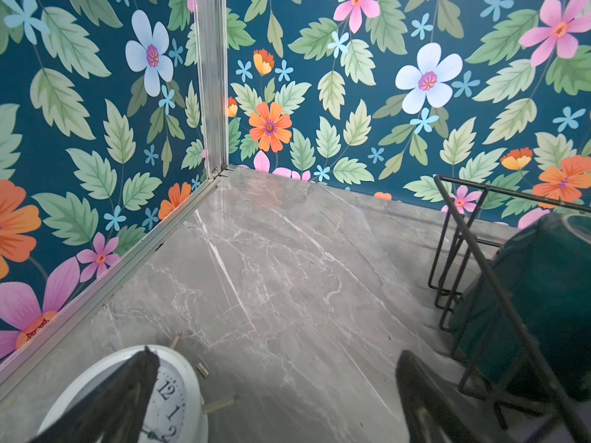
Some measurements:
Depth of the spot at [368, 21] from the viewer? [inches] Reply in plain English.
The estimated depth of the spot at [368, 21] from the camera is 14.9 in.
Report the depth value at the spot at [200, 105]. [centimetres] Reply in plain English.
The z-distance from the camera to the spot at [200, 105] is 45.5 cm.
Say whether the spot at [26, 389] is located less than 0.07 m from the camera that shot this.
No
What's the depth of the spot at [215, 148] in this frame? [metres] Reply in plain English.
The depth of the spot at [215, 148] is 0.505 m.
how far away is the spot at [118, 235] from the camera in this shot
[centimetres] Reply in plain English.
In this image, the depth of the spot at [118, 235] is roughly 32.3 cm.
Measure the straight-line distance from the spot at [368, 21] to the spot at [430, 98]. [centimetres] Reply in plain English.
Measured in 3D, the distance from the spot at [368, 21] to the spot at [430, 98] is 14.6 cm.
